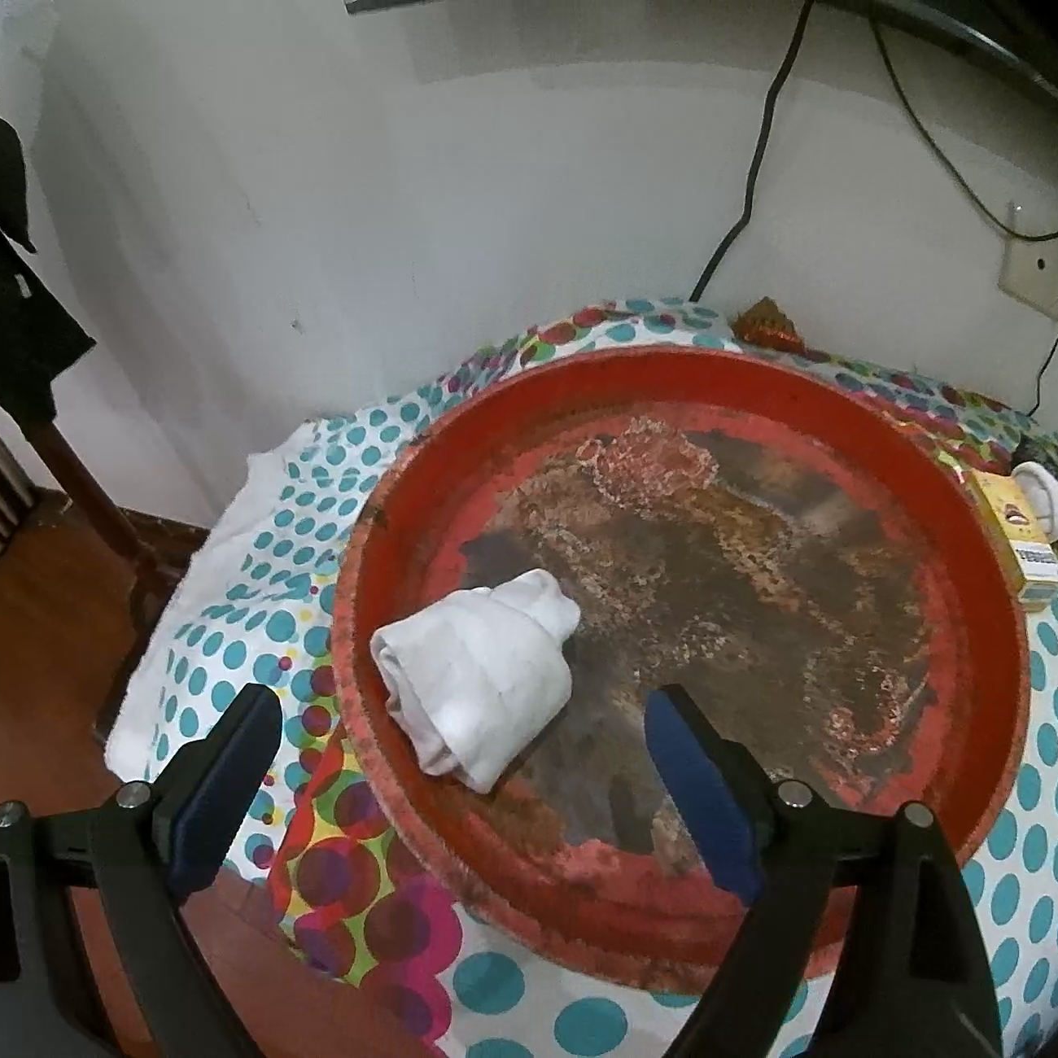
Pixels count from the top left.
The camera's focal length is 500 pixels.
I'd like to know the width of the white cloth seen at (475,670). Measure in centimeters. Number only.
6
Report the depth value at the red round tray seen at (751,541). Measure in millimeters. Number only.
221
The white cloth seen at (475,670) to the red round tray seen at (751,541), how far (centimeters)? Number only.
16
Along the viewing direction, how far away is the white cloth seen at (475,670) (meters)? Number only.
0.16
